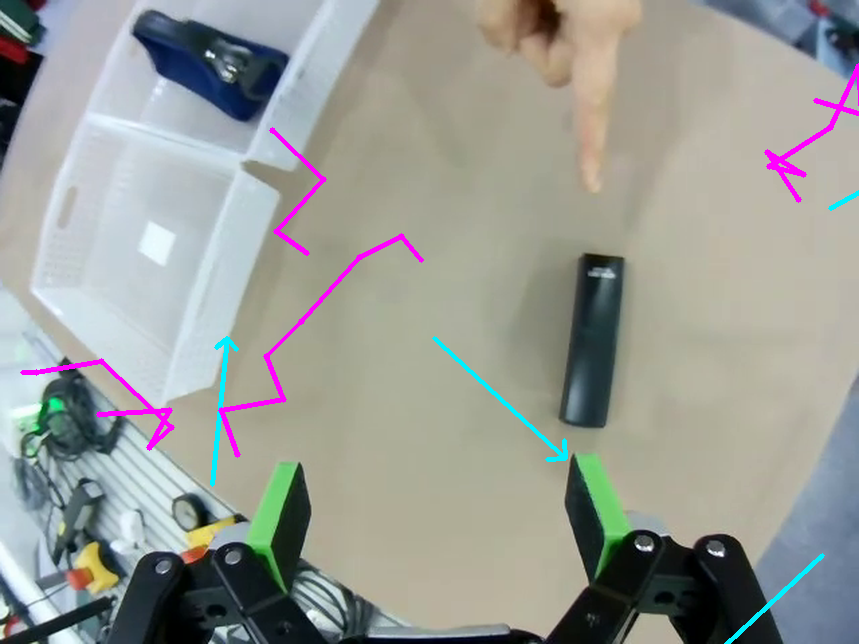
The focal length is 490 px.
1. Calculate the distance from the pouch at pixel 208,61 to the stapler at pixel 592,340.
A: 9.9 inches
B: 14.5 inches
B
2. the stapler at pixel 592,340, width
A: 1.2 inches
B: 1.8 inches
A
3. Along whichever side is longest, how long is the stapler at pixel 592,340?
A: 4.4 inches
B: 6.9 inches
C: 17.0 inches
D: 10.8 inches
A
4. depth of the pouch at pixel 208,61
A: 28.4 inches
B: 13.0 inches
B
